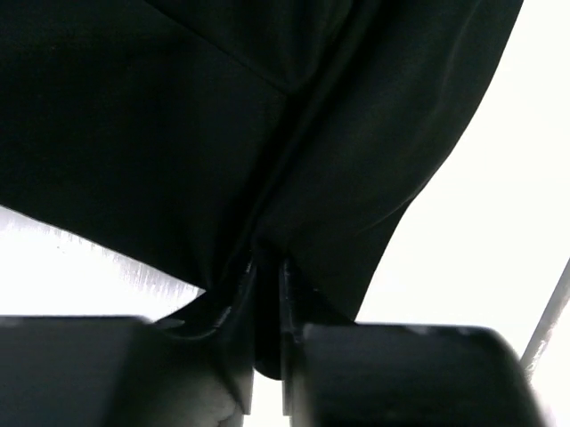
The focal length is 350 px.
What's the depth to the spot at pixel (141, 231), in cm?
13.6

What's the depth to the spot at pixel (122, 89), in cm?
12.1

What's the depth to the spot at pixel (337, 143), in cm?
14.6

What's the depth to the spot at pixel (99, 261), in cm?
13.6

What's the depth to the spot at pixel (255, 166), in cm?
14.4

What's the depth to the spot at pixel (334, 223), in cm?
15.9

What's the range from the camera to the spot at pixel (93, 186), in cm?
12.6

